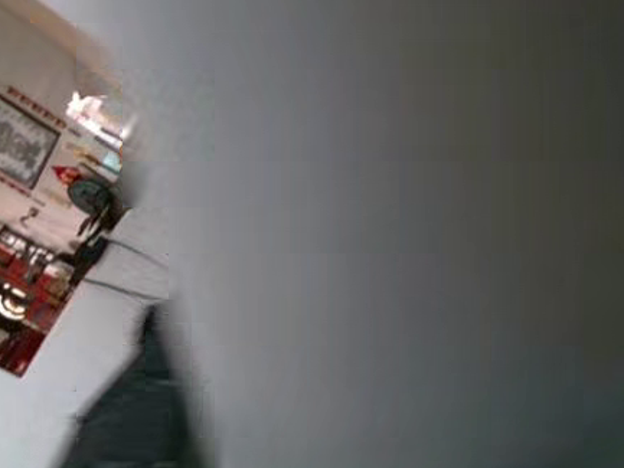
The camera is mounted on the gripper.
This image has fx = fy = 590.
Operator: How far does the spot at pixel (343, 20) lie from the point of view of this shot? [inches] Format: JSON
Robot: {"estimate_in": 1.9}
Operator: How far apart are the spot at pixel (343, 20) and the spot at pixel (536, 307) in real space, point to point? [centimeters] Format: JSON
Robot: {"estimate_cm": 3.1}
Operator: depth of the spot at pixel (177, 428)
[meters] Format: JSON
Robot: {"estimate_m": 0.067}
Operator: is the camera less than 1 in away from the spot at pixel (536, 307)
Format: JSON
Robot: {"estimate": false}
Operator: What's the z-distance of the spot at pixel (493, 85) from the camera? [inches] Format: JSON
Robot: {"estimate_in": 1.9}
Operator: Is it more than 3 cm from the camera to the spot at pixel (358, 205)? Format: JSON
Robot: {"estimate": true}
